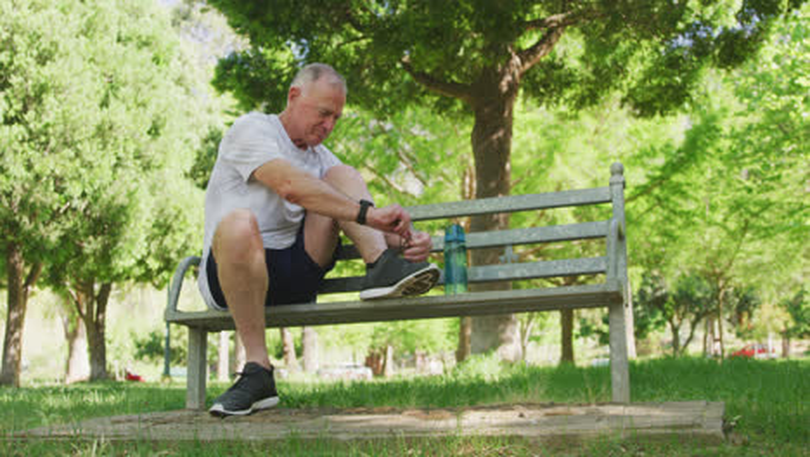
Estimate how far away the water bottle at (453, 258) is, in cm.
398.2
